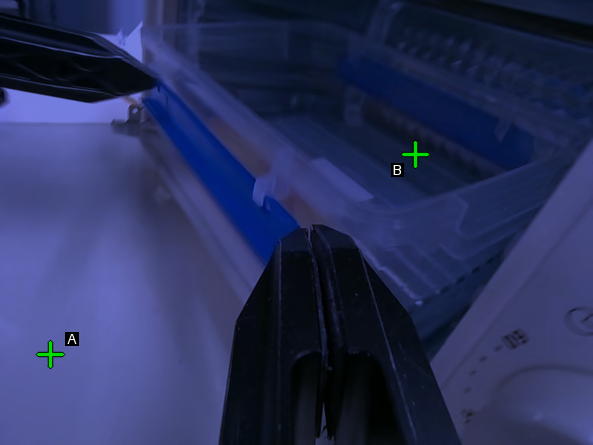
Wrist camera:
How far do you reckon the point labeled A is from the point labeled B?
Approx. 26.6 cm
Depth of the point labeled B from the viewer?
Approx. 28.6 cm
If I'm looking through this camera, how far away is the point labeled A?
Approx. 16.7 cm
